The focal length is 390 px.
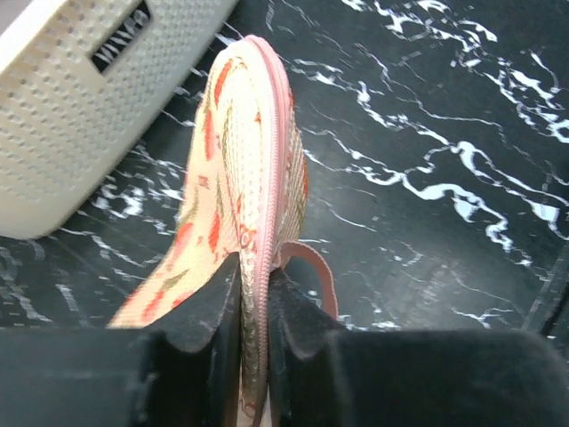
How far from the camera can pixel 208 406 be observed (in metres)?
0.065

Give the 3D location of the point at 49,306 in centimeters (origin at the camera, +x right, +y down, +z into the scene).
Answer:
(-19.7, 7.8, 30.6)

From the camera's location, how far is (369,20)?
1.203 feet

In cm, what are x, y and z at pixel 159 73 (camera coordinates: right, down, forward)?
(-10.2, -11.4, 30.7)

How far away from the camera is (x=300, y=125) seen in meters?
0.342

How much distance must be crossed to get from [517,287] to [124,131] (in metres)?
0.333

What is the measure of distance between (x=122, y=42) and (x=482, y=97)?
11.62 inches

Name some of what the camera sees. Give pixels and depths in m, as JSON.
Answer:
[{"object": "bag", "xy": [244, 170], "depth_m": 0.120}]

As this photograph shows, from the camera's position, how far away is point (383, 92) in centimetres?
34.7

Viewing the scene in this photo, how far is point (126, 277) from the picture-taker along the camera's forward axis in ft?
1.021

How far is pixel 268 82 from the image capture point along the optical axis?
0.130 m

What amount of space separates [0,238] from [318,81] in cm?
31.9

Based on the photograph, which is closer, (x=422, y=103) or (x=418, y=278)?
(x=418, y=278)

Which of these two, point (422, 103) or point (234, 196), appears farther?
point (422, 103)

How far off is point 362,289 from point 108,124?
23.5 cm

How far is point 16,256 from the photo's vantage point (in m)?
0.318

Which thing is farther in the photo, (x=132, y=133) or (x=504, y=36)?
(x=504, y=36)

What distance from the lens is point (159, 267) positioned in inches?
11.80
